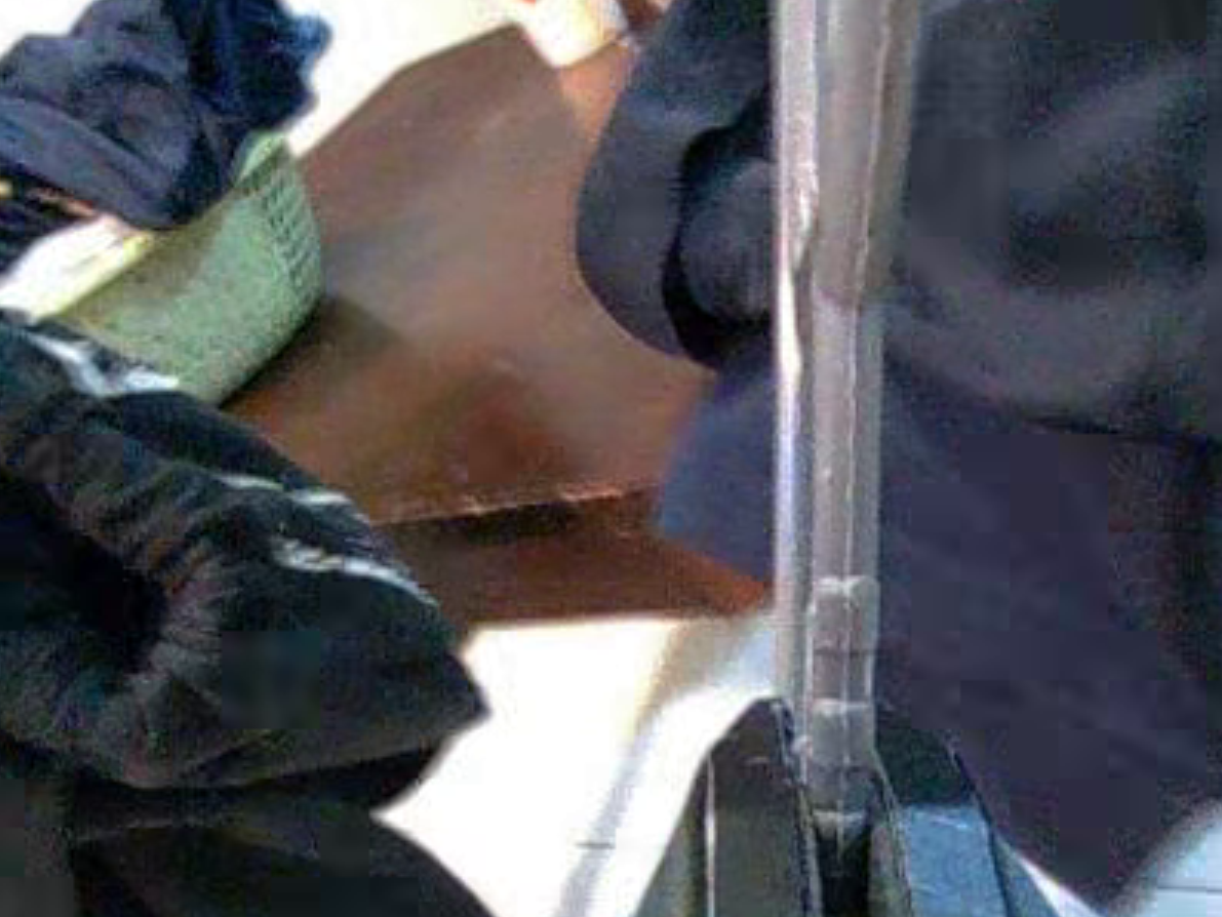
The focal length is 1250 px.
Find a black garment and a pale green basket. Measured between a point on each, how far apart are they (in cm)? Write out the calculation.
Black garment: at (130, 112), depth ≈ 57.0 cm
Pale green basket: at (198, 303), depth ≈ 60.3 cm
Offset in the image plane ≈ 8.2 cm
Depth offset = 60.3 − 57.0 = 3.3 cm
Distance = √(offset in the image plane² + depth offset²) = √(8.2² + 3.3²) = 8.8 cm
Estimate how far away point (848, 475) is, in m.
0.086
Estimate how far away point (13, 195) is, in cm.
58.1
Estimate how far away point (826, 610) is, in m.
0.087
